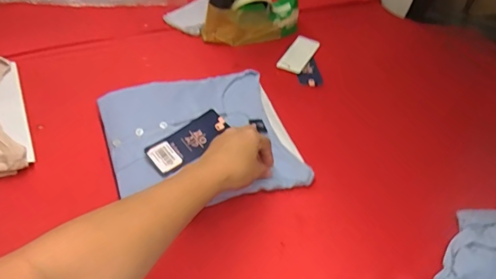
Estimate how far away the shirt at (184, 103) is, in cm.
59.1
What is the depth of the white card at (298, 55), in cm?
81.0
